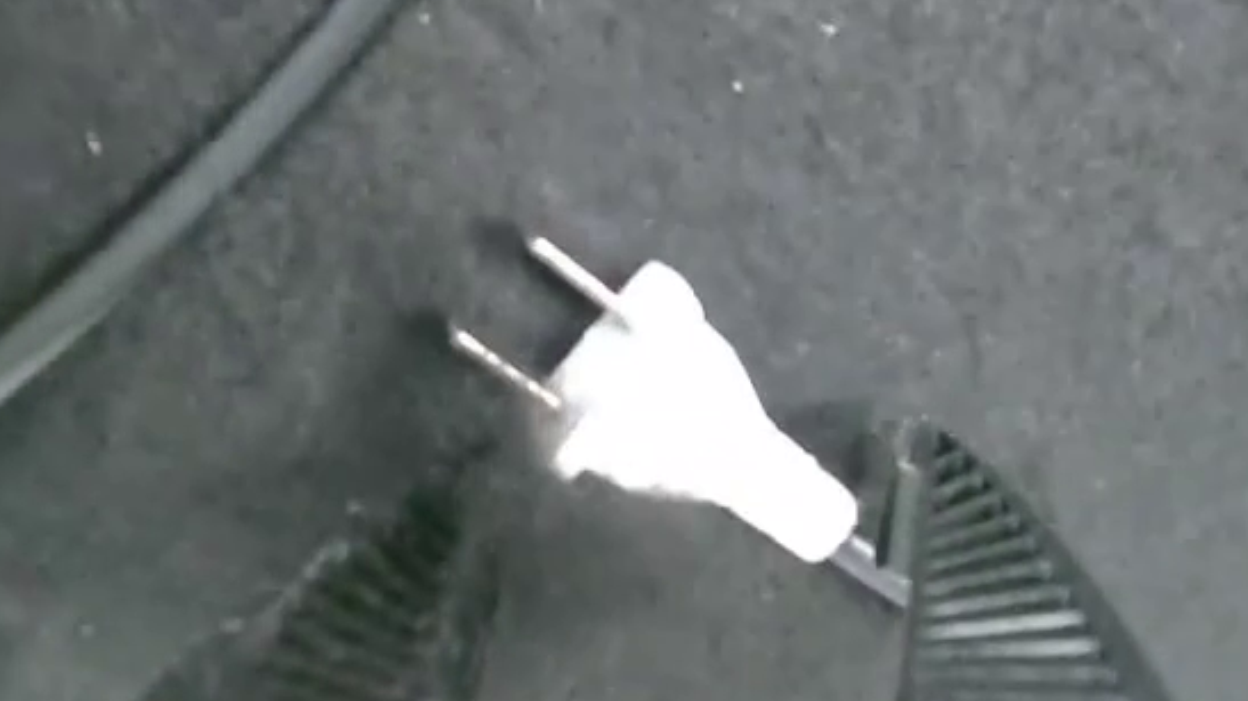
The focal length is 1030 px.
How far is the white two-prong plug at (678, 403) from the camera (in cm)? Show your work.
Real size ≈ 2.2 cm
Opposite edges: (592, 474), (737, 357)
Apparent size = √((737 − 592)² + (474 − 357)²) = 186 px
Distance from the camera = focal length × real size / apparent size = 1030 × 2.2 / 186 = 12.2 cm
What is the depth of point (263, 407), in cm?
11.5
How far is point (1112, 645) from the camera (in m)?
0.084
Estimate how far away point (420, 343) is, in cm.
11.5
